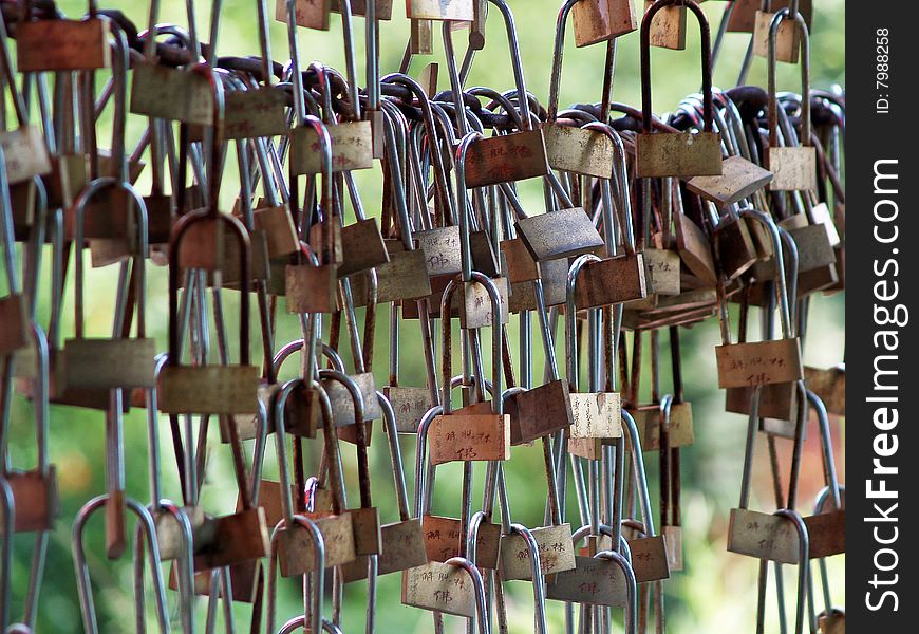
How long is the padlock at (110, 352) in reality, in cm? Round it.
Roughly 9 centimetres
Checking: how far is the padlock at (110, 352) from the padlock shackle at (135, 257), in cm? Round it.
Roughly 5 centimetres
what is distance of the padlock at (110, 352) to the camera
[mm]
Roughly 758 millimetres
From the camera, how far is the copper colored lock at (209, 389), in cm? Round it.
Roughly 78 centimetres
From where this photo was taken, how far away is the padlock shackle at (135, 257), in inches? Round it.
Roughly 31 inches
